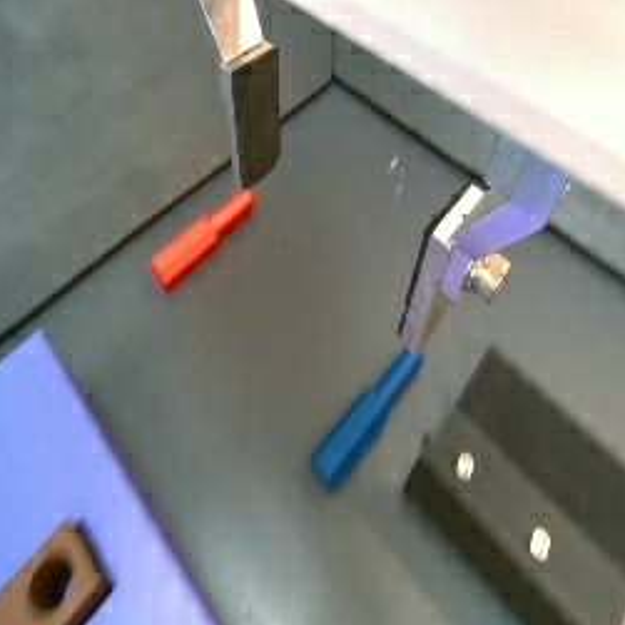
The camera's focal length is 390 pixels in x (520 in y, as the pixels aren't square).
**Question:** Could you work out the distance between the point at [285, 113] and the point at [68, 511]? Give it in centimeters. Digits only.
**Answer:** 34.3

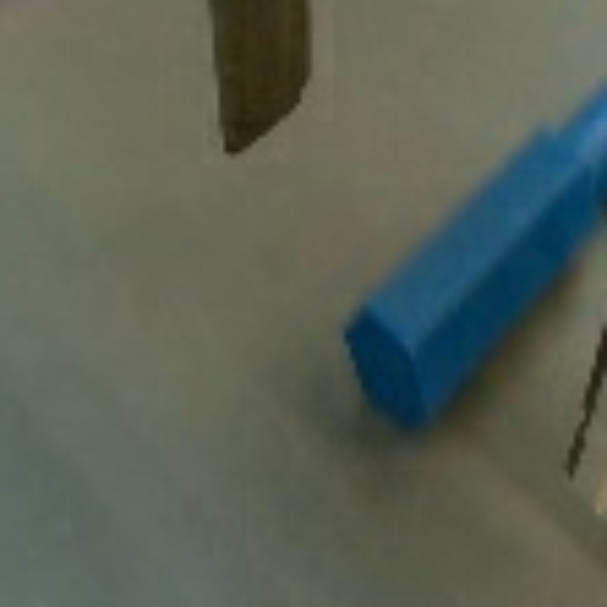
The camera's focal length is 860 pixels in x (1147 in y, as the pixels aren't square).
**Question:** Could you work out the distance between the point at [13, 429] and the point at [522, 232]? Give it in centimeters. Digits only.
**Answer:** 10.5

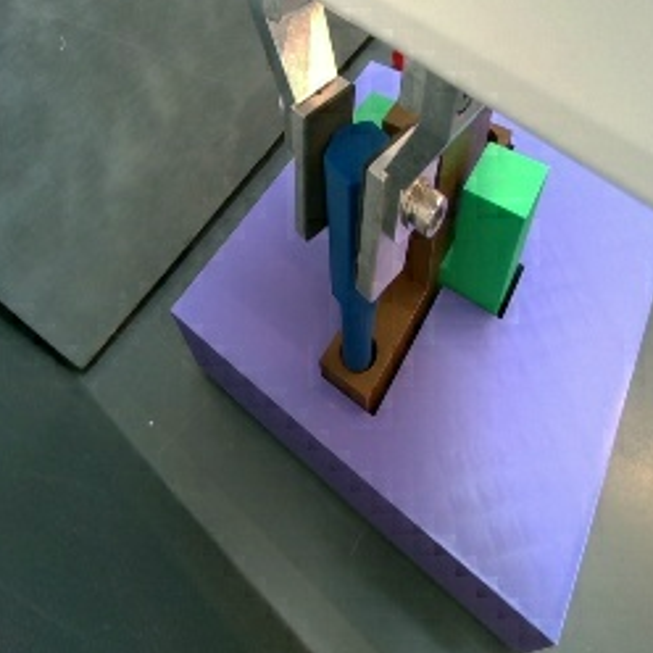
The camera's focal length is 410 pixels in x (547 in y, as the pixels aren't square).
**Question:** Could you work out the distance between the point at [56, 504] and the point at [161, 312]? Give it in centimeters. Digits only.
**Answer:** 17.0

